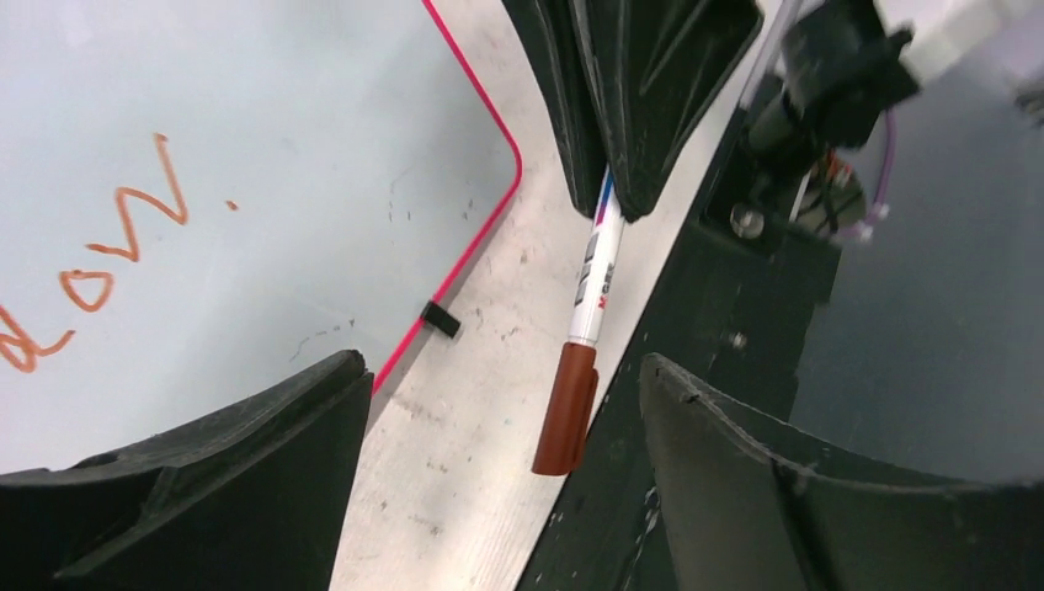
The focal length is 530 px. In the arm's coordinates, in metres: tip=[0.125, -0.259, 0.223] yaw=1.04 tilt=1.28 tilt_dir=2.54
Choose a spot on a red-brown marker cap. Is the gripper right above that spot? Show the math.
Red-brown marker cap: at (563, 436)
Going straight down, the gripper lands at: (443, 449)
Gap right in the picture ≈ 0.023 m
Gap up in the picture ≈ -0.017 m (measured in the arm's xy plane; from this camera angle, the point appears above the landing spot)
Picture right, in the arm's axes = (cos(yaw), sin(yaw)) = (cos(1.04), sin(1.04)) = (0.506, 0.862)
Picture up, in the arm's axes = (-sin(yaw), cos(yaw)) = (-0.862, 0.506)
Move = gap right * picture right + gap up * picture up = 0.023 * (0.506, 0.862) + (-0.017) * (-0.862, 0.506) = (0.026, 0.011) m
Goal = tip + move = (0.125, -0.259) + (0.026, 0.011) = (0.151, -0.248) m
Distance to move = sqrt(0.026^2 + 0.011^2) = 0.028 m
Lined up (within 0.02 m)? 0.028 >= 0.02, so no
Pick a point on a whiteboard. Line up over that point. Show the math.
Whiteboard: at (259, 166)
Going straight down, the gripper lands at: (443, 449)
Gap right in the picture ≈ -0.107 m
Gap up in the picture ≈ 0.118 m
Picture right, in the arm's axes = (cos(yaw), sin(yaw)) = (cos(1.04), sin(1.04)) = (0.506, 0.862)
Picture up, in the arm's axes = (-sin(yaw), cos(yaw)) = (-0.862, 0.506)
Move = gap right * picture right + gap up * picture up = -0.107 * (0.506, 0.862) + 0.118 * (-0.862, 0.506) = (-0.156, -0.033) m
Goal = tip + move = (0.125, -0.259) + (-0.156, -0.033) = (-0.031, -0.292) m
Distance to move = sqrt((-0.156)^2 + (-0.033)^2) = 0.159 m
Lined up before moving (within 0.02 m)? 0.159 >= 0.02, so no
